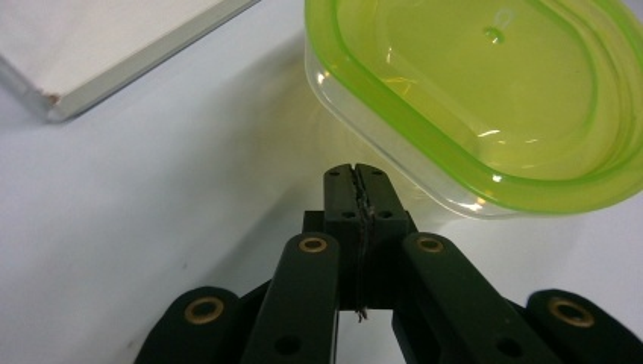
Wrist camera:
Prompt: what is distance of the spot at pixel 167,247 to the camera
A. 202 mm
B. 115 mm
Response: B.

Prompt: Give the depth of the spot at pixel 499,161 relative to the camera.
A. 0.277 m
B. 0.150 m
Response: B.

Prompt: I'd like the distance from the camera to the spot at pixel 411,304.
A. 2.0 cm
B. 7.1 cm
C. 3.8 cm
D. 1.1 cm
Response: B.

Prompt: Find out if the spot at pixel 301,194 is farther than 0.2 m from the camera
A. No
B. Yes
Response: A.

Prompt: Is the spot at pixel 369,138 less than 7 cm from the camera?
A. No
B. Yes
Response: A.

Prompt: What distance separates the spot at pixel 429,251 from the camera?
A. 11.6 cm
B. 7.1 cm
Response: B.

